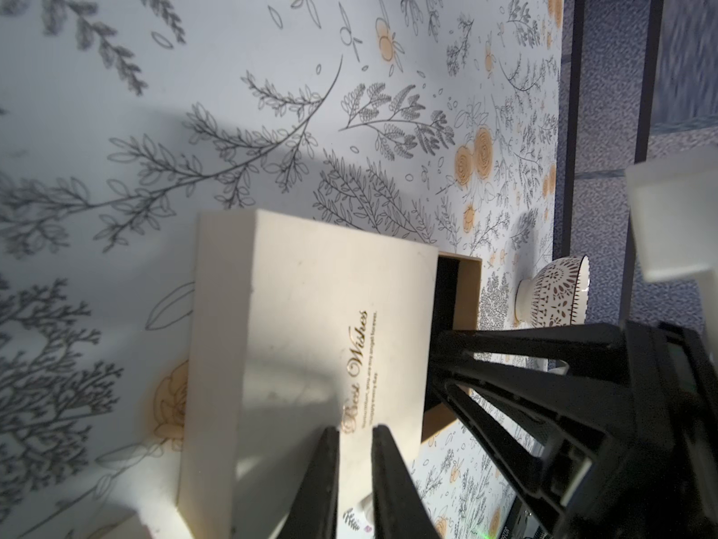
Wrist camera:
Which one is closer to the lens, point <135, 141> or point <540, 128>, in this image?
In the comparison between point <135, 141> and point <540, 128>, the closer to the camera is point <135, 141>.
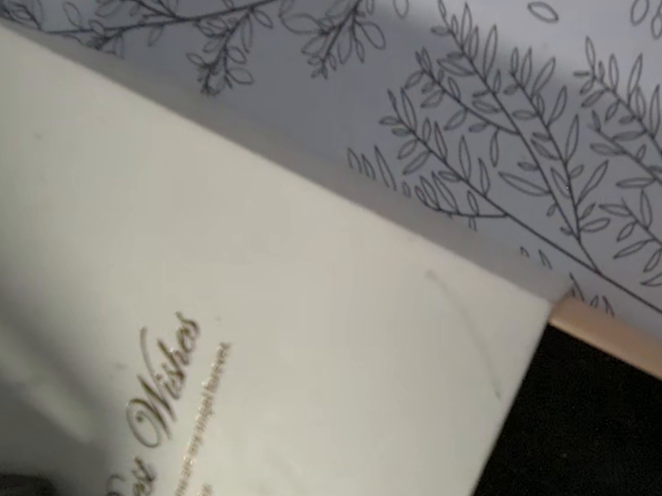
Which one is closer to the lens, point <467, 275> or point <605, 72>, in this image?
In the comparison between point <467, 275> and point <605, 72>, the closer to the camera is point <467, 275>.
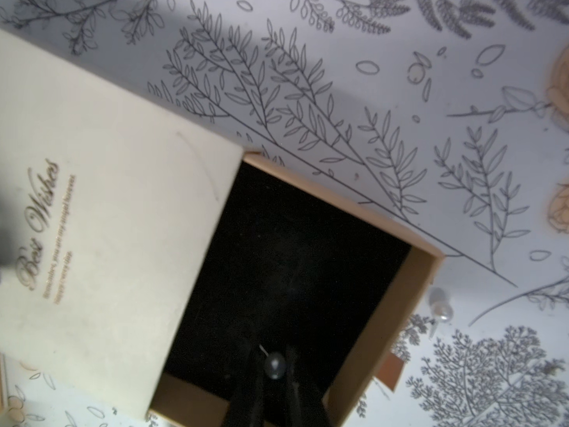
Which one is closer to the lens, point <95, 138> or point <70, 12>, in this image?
In the comparison between point <95, 138> and point <70, 12>, the closer to the camera is point <95, 138>.
